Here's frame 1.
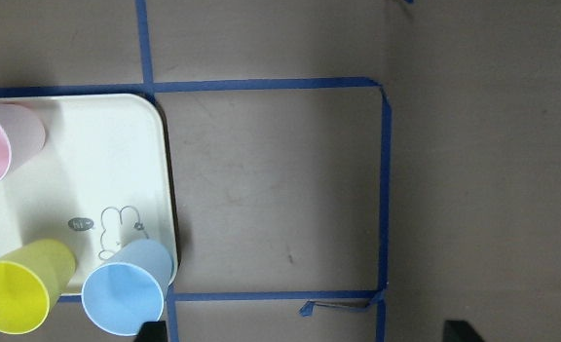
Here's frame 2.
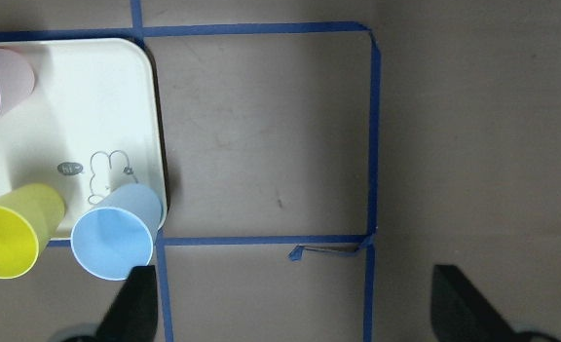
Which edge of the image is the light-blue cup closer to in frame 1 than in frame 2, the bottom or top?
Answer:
bottom
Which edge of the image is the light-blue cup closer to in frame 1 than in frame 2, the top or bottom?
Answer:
bottom
